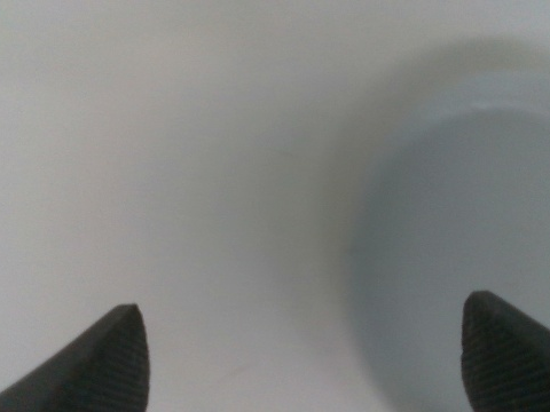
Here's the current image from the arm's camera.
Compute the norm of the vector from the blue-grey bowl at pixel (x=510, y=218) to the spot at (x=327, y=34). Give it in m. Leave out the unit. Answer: 0.12
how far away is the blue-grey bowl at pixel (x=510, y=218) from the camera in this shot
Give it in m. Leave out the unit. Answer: 0.23
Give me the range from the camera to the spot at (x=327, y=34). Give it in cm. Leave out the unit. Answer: 24
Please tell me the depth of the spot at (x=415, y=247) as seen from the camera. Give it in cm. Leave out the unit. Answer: 22
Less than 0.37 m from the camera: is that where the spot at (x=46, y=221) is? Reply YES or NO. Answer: YES
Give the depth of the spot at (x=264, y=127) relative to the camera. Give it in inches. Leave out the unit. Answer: 9
